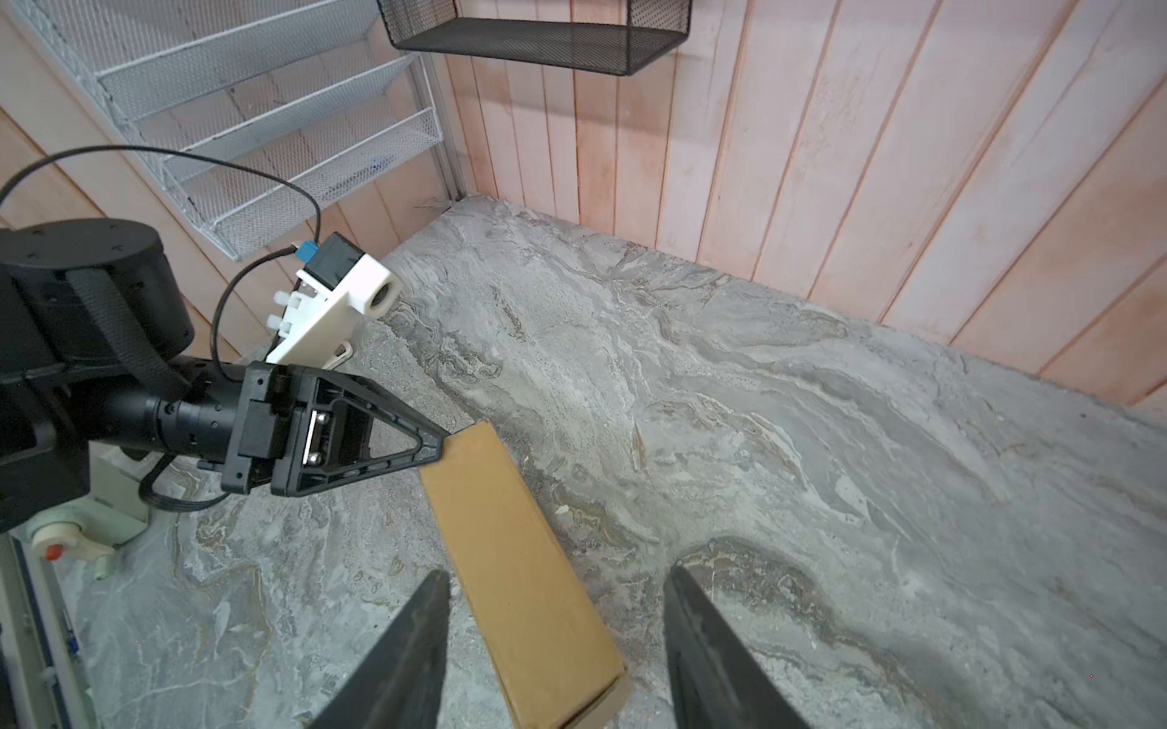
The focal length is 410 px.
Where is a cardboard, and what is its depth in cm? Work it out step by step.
Location: (557, 659)
Edge pixels: (468, 602), (569, 563)
Size in the image = √((569 − 468)² + (602 − 563)²) = 108 px
Real size ≈ 5.1 cm
Depth = focal length × real size ÷ size in the image = 410 × 5.1 ÷ 108 = 19.4 cm
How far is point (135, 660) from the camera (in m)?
0.344
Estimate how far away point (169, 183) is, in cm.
47.3
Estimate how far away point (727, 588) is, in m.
0.327
